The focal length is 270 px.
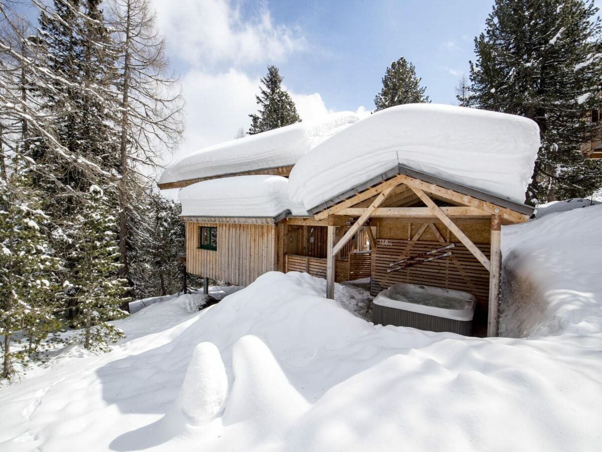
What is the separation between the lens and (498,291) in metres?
4.25

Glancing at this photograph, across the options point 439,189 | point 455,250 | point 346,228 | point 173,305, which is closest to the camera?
point 439,189

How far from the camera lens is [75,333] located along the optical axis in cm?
934

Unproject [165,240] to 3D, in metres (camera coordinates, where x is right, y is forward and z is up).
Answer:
(-9.00, 17.89, -0.95)

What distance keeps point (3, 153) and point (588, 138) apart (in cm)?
2020

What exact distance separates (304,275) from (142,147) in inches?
374

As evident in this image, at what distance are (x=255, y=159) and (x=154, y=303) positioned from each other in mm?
9431

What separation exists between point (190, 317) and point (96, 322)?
2791mm

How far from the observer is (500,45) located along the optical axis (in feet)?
42.9

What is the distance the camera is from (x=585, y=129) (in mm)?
11727

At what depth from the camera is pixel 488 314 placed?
429 cm

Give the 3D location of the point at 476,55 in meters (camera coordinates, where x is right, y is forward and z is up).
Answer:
(8.88, 13.57, 8.58)

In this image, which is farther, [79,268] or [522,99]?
[522,99]

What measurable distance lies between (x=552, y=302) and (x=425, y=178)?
266cm

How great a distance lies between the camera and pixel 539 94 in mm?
12242

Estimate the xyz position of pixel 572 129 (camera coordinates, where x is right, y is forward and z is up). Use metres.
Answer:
(12.23, 12.09, 4.35)

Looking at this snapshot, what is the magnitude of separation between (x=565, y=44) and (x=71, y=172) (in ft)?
70.9

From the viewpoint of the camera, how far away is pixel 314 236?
11578 mm

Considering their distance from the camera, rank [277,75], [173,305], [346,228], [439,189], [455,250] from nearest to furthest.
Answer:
[439,189]
[455,250]
[346,228]
[173,305]
[277,75]

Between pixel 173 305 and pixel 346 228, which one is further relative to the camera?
pixel 173 305

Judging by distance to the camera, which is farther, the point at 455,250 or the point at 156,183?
the point at 156,183

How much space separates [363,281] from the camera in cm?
1005

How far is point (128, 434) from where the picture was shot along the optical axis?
245 centimetres
